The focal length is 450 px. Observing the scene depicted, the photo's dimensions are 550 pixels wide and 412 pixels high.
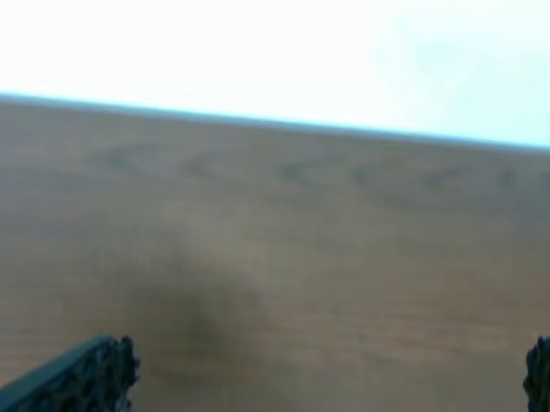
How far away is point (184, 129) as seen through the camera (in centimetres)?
57.2

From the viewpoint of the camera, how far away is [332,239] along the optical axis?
493mm

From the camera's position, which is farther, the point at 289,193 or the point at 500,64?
the point at 500,64

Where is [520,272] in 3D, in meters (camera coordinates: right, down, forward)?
(0.295, 0.081, 0.510)

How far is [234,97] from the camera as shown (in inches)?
23.22

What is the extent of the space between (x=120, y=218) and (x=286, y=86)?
0.267 m

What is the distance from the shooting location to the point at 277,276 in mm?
446

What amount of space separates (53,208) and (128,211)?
0.216ft

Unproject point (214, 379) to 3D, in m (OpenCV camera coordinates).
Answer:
(-0.047, 0.138, 0.367)

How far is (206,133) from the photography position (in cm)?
57.3

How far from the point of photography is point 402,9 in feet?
1.720

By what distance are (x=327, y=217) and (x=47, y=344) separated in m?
0.290

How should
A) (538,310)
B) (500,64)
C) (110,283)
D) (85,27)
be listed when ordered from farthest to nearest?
(500,64)
(85,27)
(538,310)
(110,283)

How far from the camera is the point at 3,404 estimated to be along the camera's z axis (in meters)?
0.072

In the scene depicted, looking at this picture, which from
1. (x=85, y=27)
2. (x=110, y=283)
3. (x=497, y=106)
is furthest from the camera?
(x=497, y=106)

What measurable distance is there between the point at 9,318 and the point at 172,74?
0.316 m

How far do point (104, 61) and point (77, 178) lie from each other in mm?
145

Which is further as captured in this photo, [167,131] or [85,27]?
[167,131]

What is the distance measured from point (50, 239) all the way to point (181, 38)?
25.8cm

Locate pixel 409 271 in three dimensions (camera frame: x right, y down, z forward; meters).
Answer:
(0.147, 0.071, 0.480)

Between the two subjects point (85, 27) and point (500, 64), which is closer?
point (85, 27)

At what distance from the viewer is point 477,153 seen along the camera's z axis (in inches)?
26.43

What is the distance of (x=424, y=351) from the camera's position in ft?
1.362
